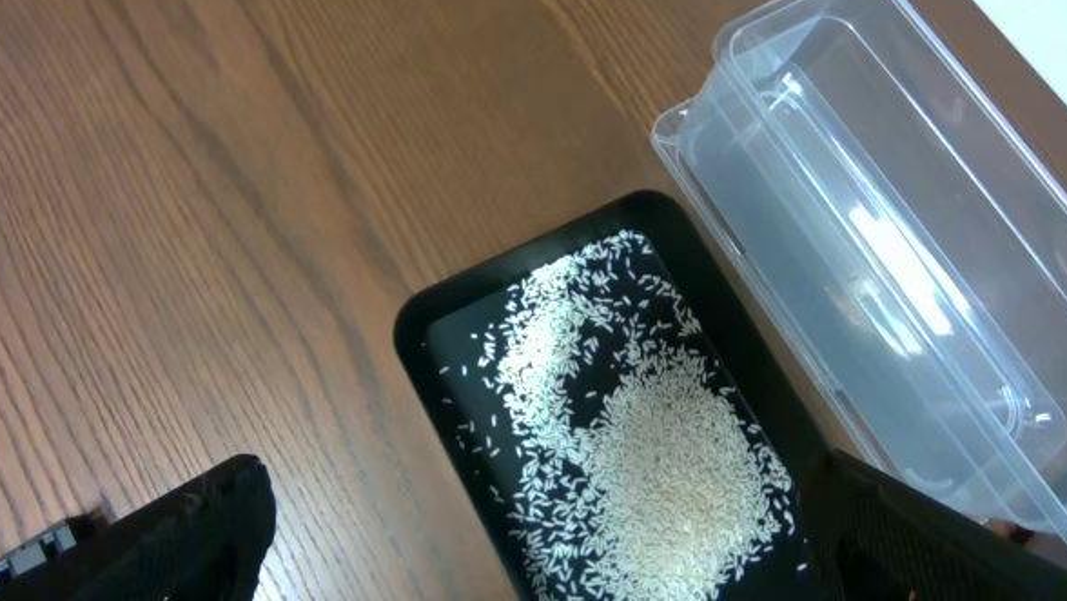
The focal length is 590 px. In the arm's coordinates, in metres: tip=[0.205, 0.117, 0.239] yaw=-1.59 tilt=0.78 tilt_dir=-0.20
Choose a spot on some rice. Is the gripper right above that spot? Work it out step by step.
Rice: pixel (665, 465)
Spot straight below the gripper: (449, 468)
Error right in the picture: about 0.125 m
Error up in the picture: about 0.002 m
Picture right, in the arm's axes = (cos(yaw), sin(yaw)) = (cos(-1.59), sin(-1.59)) = (-0.019, -1.000)
Picture up, in the arm's axes = (-sin(yaw), cos(yaw)) = (1.000, -0.019)
Move = error right * picture right + error up * picture up = 0.125 * (-0.019, -1.000) + 0.002 * (1.000, -0.019) = (0.000, -0.125) m
Target = tip + move = (0.205, 0.117) + (0.000, -0.125) = (0.205, -0.008) m
Length of the move = sqrt(0.000^2 + (-0.125)^2) = 0.125 m
Lined up (within 0.02 m)? 0.125 >= 0.02, so no
